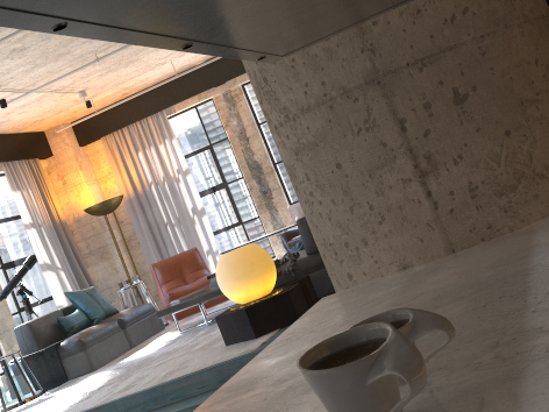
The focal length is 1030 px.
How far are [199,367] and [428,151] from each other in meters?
4.25

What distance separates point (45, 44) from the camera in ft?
33.3

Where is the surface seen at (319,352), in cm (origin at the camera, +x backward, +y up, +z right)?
(-153, -21, 6)

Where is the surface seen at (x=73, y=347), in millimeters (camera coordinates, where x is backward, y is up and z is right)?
(-10160, -1397, -1982)

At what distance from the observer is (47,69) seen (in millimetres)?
11245

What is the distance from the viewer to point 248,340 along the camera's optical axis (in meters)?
7.68

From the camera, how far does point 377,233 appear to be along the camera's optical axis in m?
3.43

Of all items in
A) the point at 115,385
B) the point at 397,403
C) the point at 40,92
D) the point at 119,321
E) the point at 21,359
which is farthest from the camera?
the point at 40,92

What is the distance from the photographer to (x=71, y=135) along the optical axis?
607 inches

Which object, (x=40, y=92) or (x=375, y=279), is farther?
(x=40, y=92)

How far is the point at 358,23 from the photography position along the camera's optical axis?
3.05 meters

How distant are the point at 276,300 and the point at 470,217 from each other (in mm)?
4478

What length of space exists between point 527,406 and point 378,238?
212cm

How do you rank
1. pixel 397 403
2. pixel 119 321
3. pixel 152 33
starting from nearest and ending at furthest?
1. pixel 397 403
2. pixel 152 33
3. pixel 119 321

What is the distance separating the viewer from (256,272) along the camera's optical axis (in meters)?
7.75

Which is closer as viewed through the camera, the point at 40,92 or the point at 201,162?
the point at 40,92

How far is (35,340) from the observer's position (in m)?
10.5

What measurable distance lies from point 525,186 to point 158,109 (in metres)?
12.2

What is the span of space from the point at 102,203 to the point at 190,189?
1.40 metres

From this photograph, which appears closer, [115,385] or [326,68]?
[326,68]

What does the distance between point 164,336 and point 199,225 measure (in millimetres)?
4525

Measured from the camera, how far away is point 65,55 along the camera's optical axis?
35.9 feet

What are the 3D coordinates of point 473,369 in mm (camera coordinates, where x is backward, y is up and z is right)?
(-1618, -246, 300)
